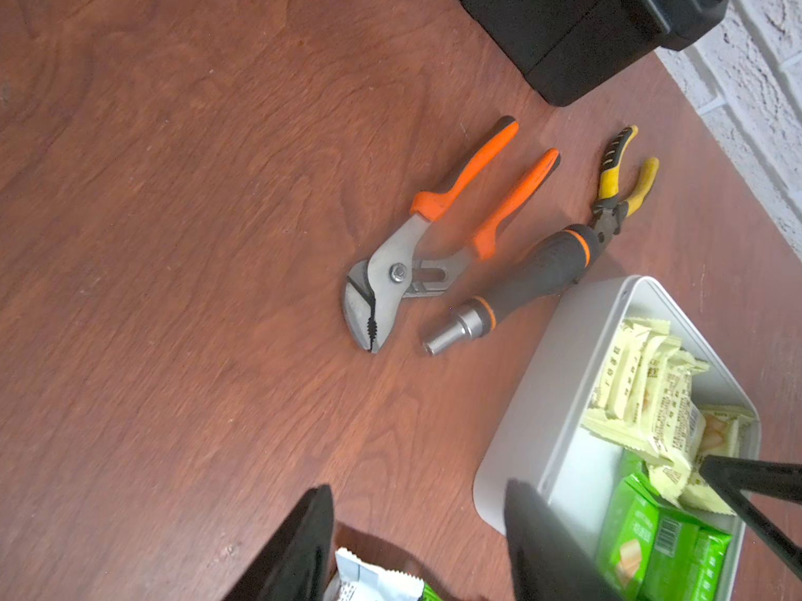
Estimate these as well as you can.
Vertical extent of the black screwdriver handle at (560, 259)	4 cm
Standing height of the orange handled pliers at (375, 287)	2 cm
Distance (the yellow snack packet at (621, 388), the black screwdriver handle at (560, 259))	9 cm
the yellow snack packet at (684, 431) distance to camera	27 cm
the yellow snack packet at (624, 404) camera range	23 cm
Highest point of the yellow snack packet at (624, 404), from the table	5 cm
